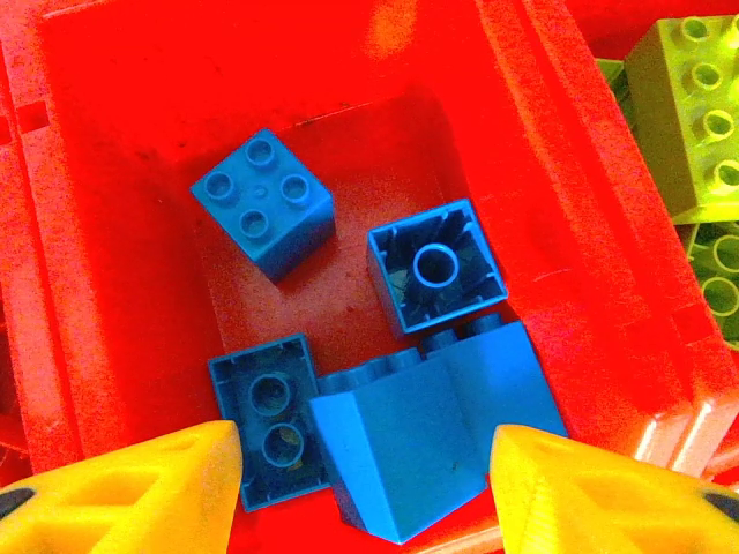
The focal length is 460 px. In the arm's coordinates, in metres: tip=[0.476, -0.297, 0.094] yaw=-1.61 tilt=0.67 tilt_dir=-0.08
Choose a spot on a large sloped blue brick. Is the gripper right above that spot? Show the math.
Large sloped blue brick: pixel (433, 444)
Spot straight below the gripper: (363, 435)
Error right in the image: about 0.019 m
Error up in the image: about -0.003 m
Image right, in the arm's axes = (cos(yaw), sin(yaw)) = (cos(-1.61), sin(-1.61)) = (-0.039, -0.999)
Image up, in the arm's axes = (-sin(yaw), cos(yaw)) = (0.999, -0.039)
Move = error right * image right + error up * image up = 0.019 * (-0.039, -0.999) + (-0.003) * (0.999, -0.039) = (-0.004, -0.019) m
Target = tip + move = (0.476, -0.297) + (-0.004, -0.019) = (0.472, -0.316) m
Length of the move = sqrt((-0.004)^2 + (-0.019)^2) = 0.019 m
Lined up (within 0.02 m)? 0.019 < 0.02, so yes
